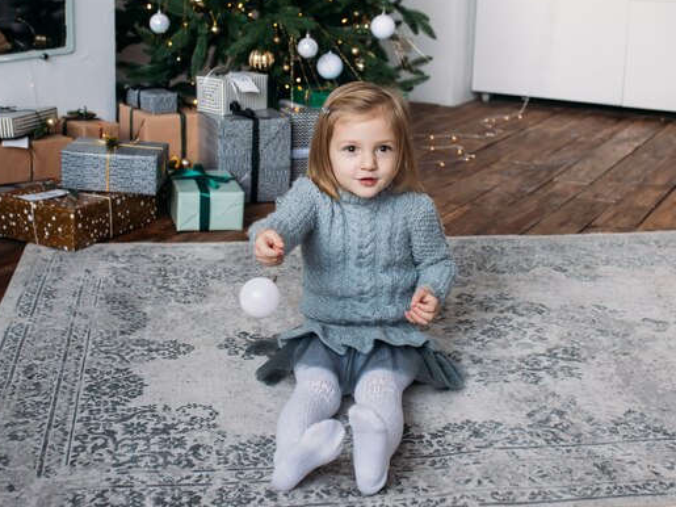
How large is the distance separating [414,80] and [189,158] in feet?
3.00

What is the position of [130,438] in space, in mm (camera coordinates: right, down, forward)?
(-314, 280, 1664)

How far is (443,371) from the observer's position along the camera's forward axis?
6.17 feet

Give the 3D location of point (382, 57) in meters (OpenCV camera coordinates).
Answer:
(0.15, -0.66, 3.70)

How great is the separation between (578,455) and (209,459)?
1.82 feet

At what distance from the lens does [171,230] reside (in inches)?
110

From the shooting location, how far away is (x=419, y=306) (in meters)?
1.71

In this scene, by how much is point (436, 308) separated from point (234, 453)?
39 cm

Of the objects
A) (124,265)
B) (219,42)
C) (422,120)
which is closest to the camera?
(124,265)

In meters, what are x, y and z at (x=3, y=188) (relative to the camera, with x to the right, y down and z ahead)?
(-0.84, -0.16, 2.77)

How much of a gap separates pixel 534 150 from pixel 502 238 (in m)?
1.18

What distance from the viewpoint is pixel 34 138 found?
290 cm

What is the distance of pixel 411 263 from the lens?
1.89 m

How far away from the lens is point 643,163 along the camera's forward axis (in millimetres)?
3714

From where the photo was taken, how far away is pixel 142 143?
2878mm

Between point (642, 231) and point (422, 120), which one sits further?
point (422, 120)

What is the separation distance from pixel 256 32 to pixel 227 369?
152 centimetres

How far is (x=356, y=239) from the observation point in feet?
5.98

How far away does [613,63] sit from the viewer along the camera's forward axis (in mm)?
4573

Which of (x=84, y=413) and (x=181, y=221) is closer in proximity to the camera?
(x=84, y=413)

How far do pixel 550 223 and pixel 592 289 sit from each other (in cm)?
57

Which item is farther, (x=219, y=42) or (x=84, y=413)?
(x=219, y=42)

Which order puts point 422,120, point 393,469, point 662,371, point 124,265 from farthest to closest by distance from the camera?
point 422,120 > point 124,265 > point 662,371 > point 393,469
